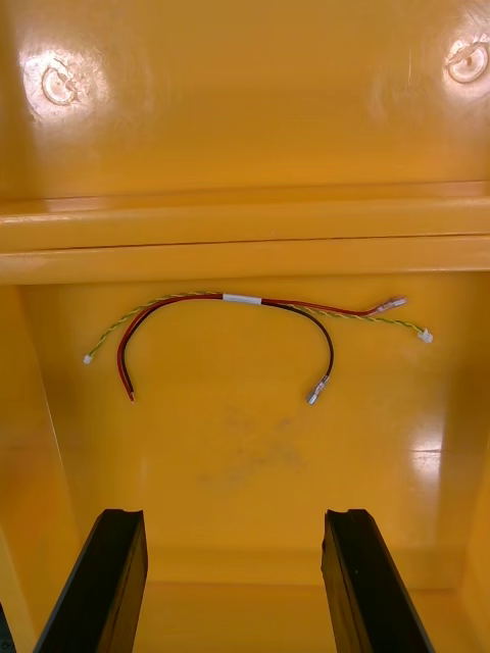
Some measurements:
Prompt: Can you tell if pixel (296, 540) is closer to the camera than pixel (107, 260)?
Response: No

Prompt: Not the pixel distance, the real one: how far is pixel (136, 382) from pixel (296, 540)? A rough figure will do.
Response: 17 centimeters

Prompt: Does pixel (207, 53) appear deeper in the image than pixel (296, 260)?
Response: Yes

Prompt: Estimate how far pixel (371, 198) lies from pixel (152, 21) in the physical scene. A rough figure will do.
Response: 14 centimeters

